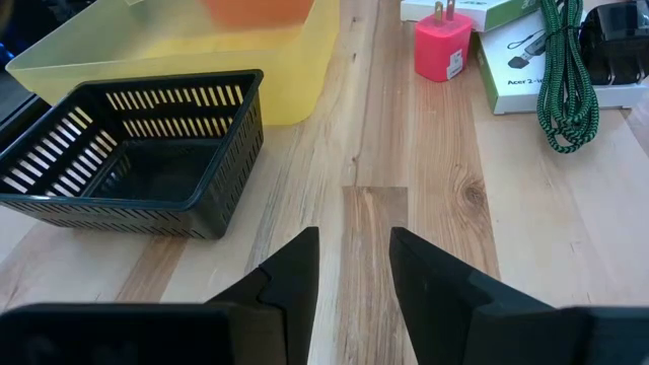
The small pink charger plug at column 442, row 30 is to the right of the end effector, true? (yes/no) Yes
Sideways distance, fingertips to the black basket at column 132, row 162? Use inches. Left by 6.5 inches
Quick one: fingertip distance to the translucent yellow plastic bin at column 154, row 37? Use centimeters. 41.3 centimeters
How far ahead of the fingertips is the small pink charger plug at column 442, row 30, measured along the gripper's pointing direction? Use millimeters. 163 millimeters
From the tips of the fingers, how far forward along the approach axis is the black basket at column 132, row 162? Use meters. 0.151 meters
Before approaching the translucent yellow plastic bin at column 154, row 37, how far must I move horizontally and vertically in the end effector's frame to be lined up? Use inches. Left by 8.7 inches, up by 3.5 inches
